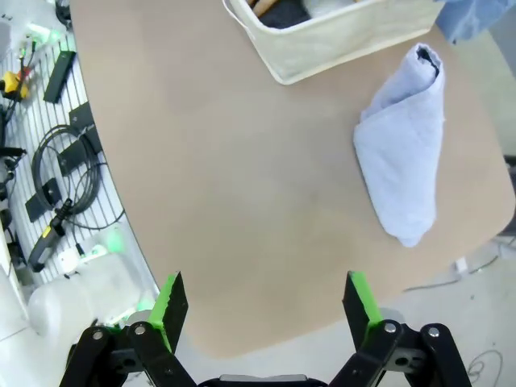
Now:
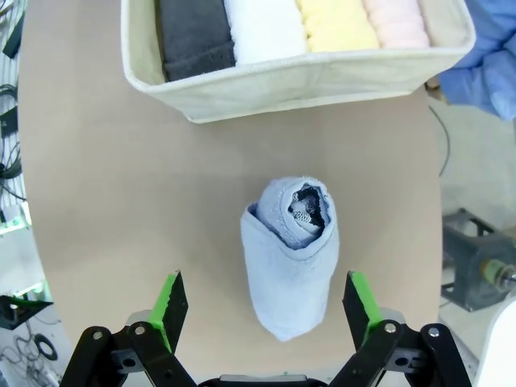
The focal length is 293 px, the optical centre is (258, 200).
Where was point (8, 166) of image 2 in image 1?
[76, 201]
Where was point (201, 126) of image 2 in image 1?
[291, 87]
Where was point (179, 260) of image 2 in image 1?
[301, 204]
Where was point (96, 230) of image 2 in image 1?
[211, 205]
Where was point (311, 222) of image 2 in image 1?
[430, 65]
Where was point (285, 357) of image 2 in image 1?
[413, 271]
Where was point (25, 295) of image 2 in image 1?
[116, 325]
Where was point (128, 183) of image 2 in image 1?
[237, 150]
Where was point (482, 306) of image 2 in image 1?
out of view
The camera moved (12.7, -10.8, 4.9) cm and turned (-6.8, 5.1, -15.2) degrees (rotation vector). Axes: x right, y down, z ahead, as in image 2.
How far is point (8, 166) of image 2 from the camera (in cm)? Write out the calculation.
In image 1: (76, 201)
Lens distortion: too large to triangulate
Depth by eye ≈ 51.6 cm
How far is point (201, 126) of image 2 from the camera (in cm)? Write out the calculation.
In image 1: (291, 87)
Lens distortion: too large to triangulate
Depth by eye ≈ 33.3 cm
